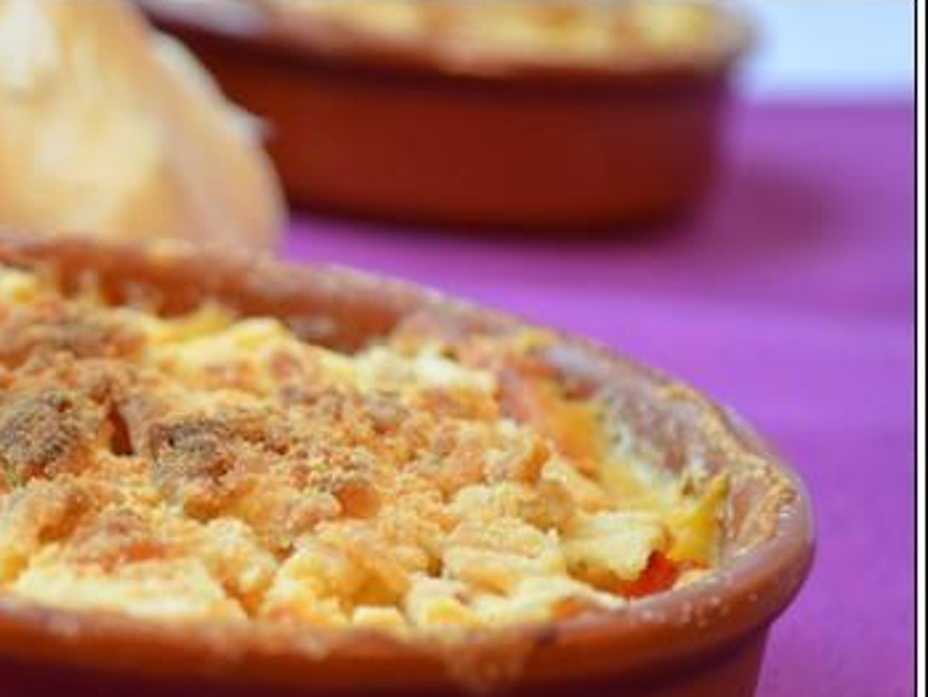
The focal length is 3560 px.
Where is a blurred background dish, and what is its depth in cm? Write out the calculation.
Position in the image: (479, 105)
Edge pixels: (155, 19), (719, 121)
Apparent span = sqrt((719 - 155)^2 + (121 - 19)^2) = 573 px
Actual span ≈ 11.8 cm
Depth = focal length * actual span / apparent span = 3560 * 11.8 / 573 = 73.3 cm
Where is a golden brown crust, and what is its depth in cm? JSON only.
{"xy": [136, 450], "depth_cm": 44.7}
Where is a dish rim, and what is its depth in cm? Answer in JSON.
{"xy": [107, 631], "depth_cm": 37.0}
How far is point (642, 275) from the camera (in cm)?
72.5
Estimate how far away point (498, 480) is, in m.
0.45
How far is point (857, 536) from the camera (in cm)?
56.6
